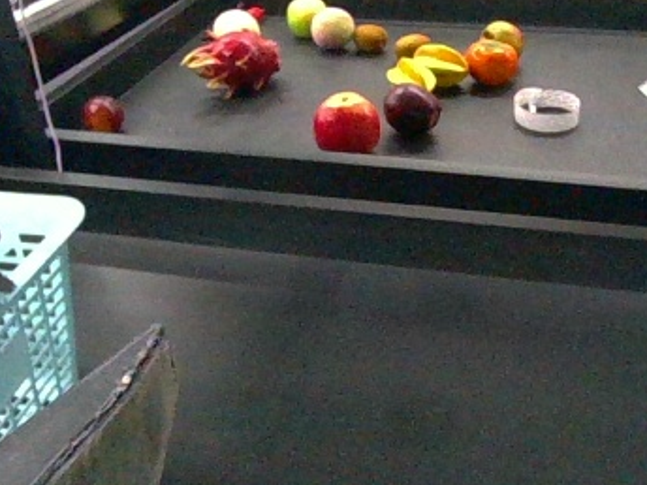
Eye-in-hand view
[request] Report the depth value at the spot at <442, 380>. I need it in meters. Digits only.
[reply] 0.699
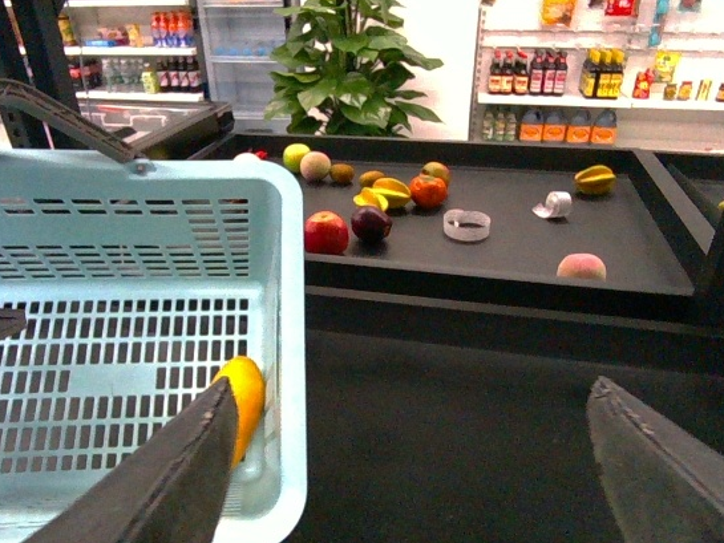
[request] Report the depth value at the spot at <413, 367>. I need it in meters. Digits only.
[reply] 0.768
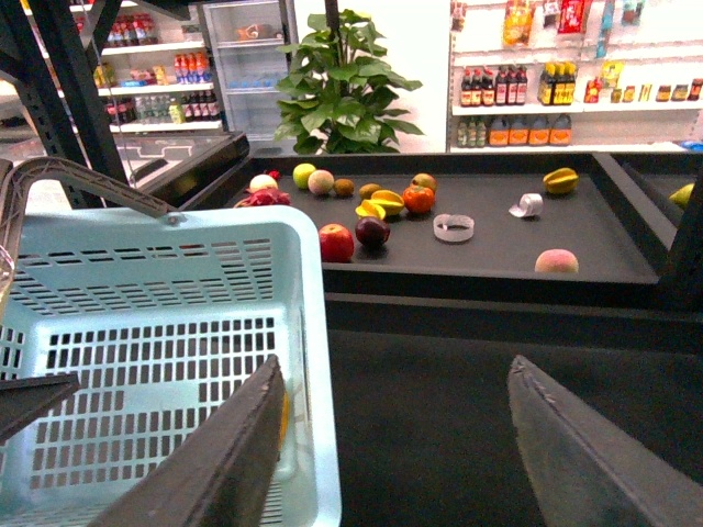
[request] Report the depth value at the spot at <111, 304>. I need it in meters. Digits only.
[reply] 0.515
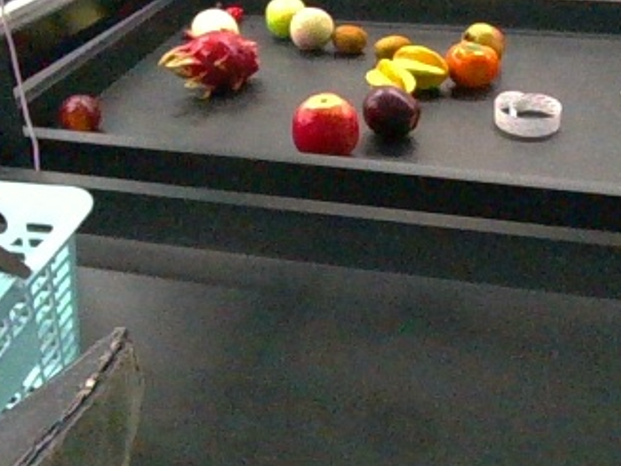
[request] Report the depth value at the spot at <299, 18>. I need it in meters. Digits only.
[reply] 1.437
